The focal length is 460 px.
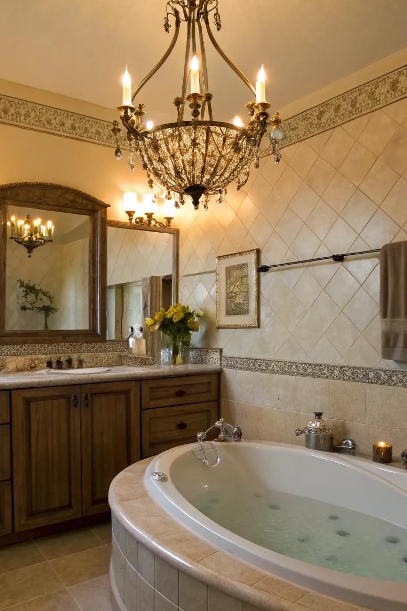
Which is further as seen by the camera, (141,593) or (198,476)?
(198,476)

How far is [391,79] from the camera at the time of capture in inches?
97.7

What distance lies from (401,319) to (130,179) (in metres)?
2.22

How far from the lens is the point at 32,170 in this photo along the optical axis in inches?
120

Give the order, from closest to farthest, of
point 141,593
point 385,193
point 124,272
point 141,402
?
1. point 141,593
2. point 385,193
3. point 141,402
4. point 124,272

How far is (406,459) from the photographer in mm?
2157

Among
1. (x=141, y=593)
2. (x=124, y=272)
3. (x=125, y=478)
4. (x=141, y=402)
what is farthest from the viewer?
(x=124, y=272)

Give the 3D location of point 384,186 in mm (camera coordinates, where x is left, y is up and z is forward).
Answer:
(-954, 628, 2463)

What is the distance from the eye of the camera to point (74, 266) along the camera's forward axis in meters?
3.23

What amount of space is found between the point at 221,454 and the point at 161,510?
88cm

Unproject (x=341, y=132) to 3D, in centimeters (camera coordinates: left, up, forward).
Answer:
(-80, 100, 271)

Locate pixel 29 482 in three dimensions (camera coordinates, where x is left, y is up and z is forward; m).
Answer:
(0.95, -0.97, 2.51)

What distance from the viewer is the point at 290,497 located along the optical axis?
2.43 metres

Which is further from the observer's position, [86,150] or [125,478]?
[86,150]

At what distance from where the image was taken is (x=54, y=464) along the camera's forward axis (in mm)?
2594

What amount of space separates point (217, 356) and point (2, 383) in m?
1.54

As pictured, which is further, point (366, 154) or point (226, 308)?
point (226, 308)

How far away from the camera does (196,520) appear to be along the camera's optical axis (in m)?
1.59

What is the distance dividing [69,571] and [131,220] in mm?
2343

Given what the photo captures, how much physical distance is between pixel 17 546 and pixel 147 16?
2802mm

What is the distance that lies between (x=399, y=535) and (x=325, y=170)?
76.6 inches

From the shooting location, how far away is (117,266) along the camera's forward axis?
345 centimetres

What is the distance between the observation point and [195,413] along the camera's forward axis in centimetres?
322
